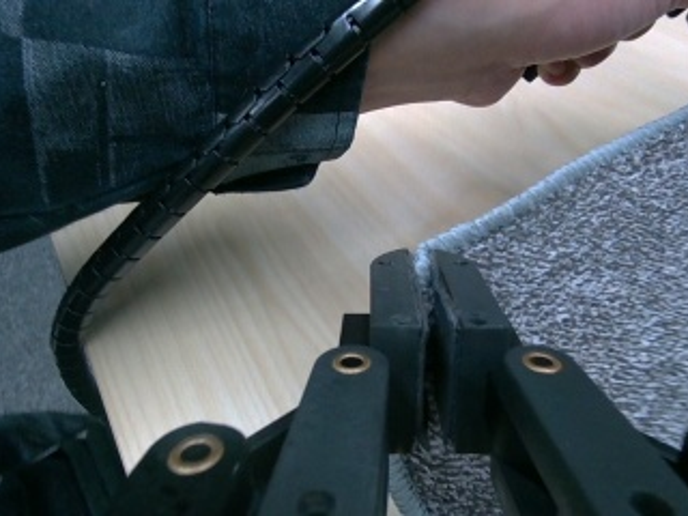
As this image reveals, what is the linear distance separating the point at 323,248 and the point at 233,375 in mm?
69

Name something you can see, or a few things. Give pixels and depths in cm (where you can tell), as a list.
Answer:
- dark plaid sleeve [84, 106]: 13.6 cm
- ribbed black cable [190, 179]

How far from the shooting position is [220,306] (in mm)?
200

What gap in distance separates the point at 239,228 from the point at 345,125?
0.299 feet

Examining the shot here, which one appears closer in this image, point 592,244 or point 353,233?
point 592,244

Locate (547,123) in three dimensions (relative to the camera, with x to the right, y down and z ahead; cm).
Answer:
(11.7, -7.7, 26.0)

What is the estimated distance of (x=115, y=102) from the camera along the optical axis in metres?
0.137

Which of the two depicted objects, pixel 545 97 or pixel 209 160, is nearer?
pixel 209 160

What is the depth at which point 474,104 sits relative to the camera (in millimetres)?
180

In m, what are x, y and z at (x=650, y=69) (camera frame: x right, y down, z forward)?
(0.198, -0.121, 0.286)

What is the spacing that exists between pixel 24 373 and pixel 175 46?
1177 millimetres

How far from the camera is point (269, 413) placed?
0.551ft

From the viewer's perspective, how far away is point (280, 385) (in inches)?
6.86

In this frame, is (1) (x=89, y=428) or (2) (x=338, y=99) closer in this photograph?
(2) (x=338, y=99)

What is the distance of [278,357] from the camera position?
18.2 cm

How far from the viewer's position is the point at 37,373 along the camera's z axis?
106.1 centimetres

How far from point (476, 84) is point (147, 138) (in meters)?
0.114

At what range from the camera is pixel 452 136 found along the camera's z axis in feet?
0.847
